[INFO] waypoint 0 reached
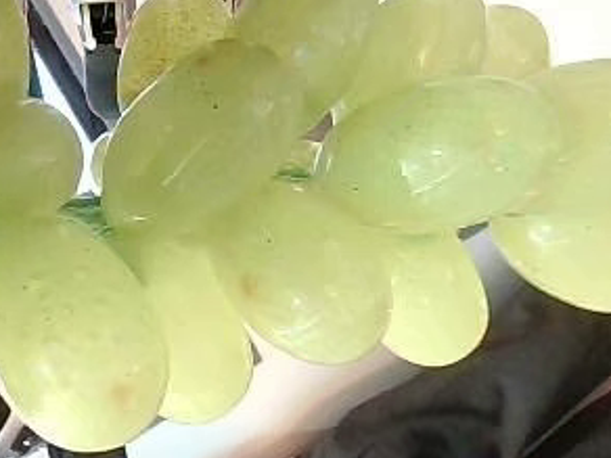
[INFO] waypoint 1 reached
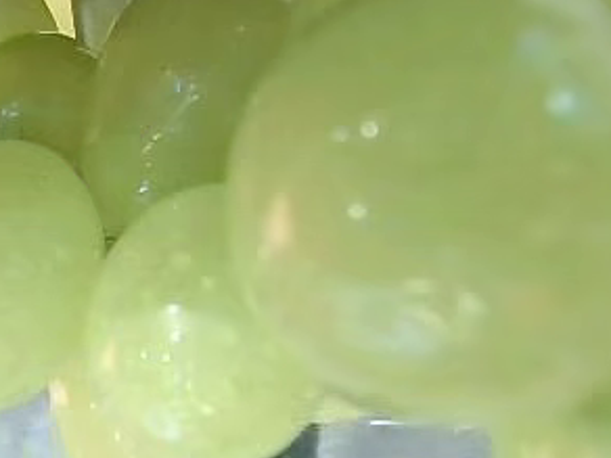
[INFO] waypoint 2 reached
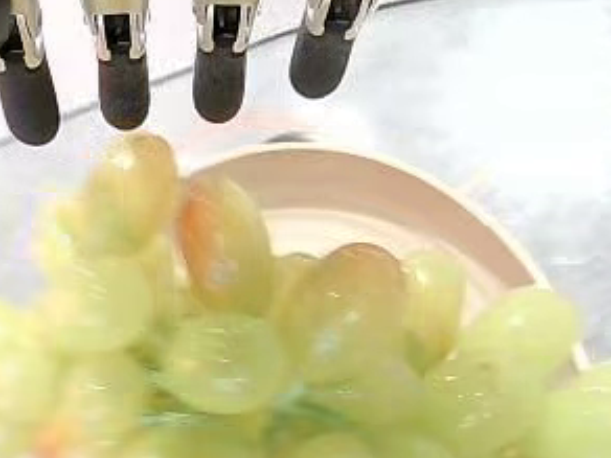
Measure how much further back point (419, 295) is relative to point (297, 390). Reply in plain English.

41 millimetres.

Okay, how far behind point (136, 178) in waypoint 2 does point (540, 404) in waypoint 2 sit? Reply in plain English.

The gap is 37 millimetres.

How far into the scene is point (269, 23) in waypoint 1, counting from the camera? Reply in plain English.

Close to 87 millimetres.

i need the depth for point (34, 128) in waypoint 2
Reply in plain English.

153 millimetres.

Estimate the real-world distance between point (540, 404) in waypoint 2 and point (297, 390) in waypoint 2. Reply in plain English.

Estimated: 57 millimetres.

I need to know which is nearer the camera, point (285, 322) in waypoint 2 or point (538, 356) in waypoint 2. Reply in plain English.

Point (285, 322) in waypoint 2 is nearer.

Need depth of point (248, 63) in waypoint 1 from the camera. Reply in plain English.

I'd estimate 85 millimetres.

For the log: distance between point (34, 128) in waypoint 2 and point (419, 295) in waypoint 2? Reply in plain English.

Best guess: 97 millimetres.

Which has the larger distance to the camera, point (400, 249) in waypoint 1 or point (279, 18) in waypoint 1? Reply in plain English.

Point (279, 18) in waypoint 1 is deeper.

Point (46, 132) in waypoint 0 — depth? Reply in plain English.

Point (46, 132) in waypoint 0 sits about 89 millimetres away.

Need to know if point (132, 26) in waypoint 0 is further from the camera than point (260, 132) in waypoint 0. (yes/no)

Yes

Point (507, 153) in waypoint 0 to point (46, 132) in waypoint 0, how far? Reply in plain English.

Somewhere around 63 millimetres.

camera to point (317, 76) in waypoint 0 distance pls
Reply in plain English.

Close to 108 millimetres.

